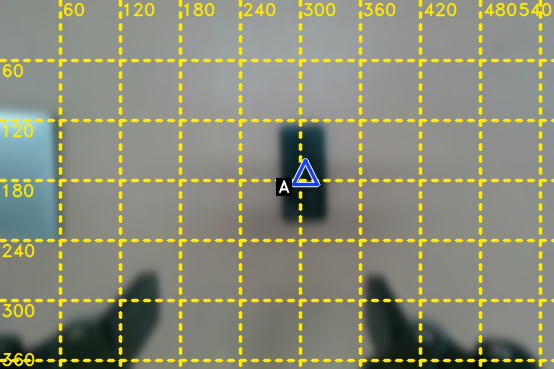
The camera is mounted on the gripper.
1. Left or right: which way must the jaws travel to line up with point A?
Right.
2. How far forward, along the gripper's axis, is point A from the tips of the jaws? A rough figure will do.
398 mm.
